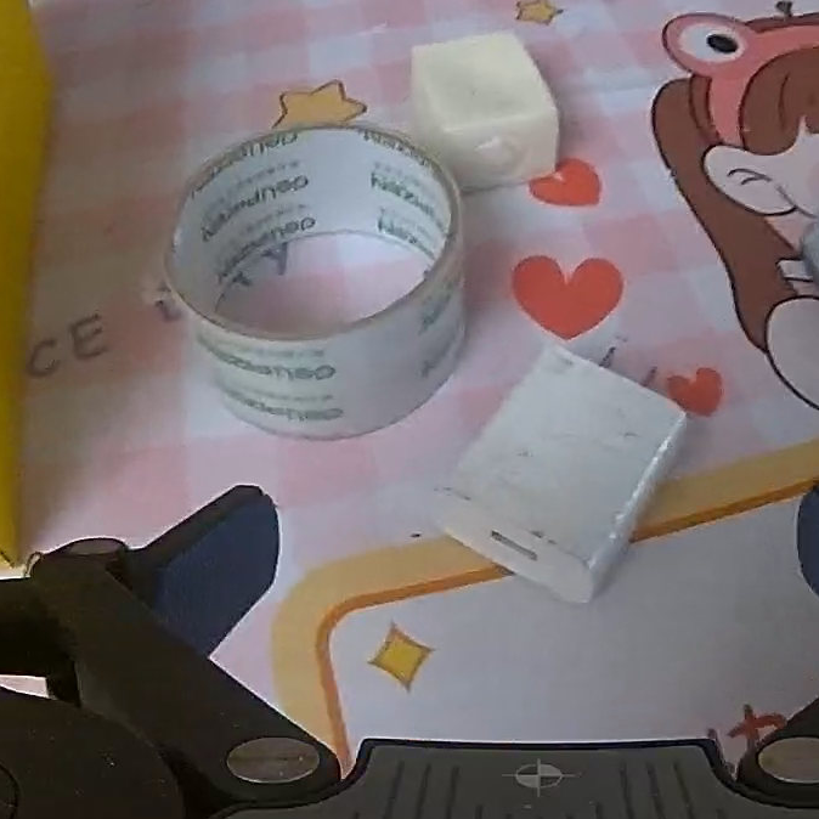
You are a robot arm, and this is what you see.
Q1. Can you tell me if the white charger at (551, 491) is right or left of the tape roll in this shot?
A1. right

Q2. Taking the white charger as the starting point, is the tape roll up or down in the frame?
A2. up

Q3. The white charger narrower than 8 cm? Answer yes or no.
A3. yes

